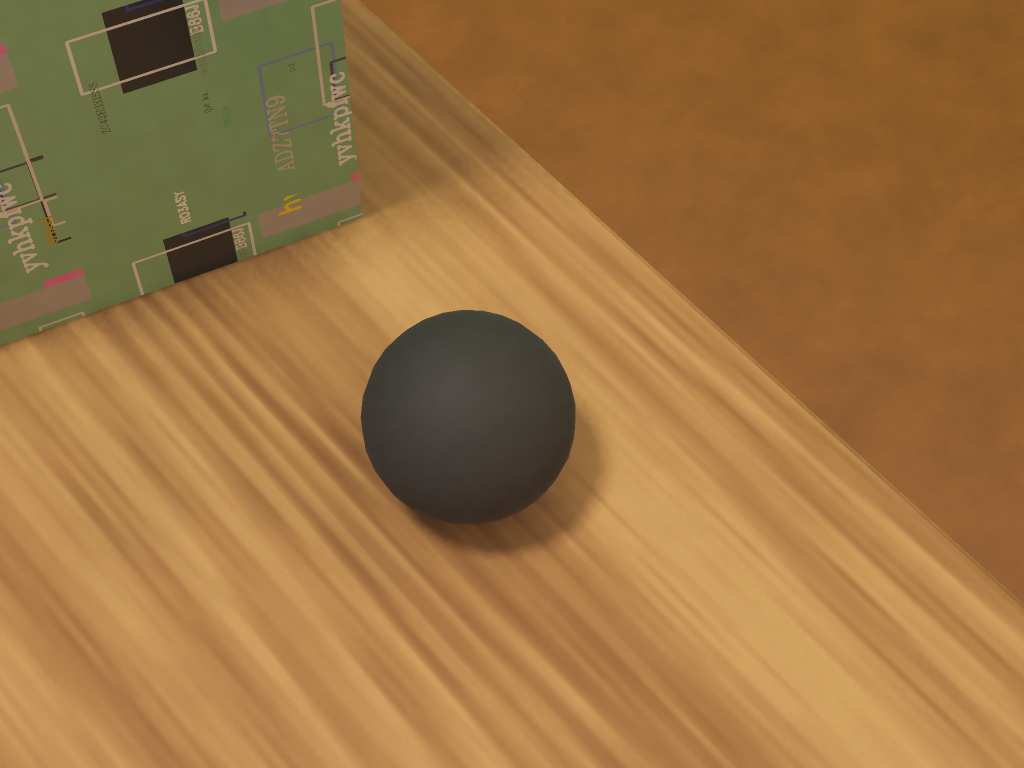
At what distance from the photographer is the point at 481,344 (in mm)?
343

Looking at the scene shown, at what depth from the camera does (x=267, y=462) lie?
1.242ft

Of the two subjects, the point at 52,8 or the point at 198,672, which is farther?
the point at 198,672

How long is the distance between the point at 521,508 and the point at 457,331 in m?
0.039

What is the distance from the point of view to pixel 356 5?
0.447 m

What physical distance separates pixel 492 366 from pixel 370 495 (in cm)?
5.1

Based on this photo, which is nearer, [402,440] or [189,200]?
[402,440]

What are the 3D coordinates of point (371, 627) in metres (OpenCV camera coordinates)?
(-0.029, 0.050, 0.359)

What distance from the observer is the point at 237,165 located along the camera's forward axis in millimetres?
377

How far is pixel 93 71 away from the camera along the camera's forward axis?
0.336m

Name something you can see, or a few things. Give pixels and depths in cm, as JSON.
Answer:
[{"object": "ball", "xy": [468, 417], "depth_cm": 33.7}]

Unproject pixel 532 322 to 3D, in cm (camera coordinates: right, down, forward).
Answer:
(0.5, -1.4, 39.8)

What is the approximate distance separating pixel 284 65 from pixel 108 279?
6.8cm

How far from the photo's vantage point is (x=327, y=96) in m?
0.371

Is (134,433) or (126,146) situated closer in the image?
(126,146)

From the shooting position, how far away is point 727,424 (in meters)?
0.385

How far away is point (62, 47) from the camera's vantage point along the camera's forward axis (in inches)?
12.90

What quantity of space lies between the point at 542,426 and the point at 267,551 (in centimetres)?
6.8
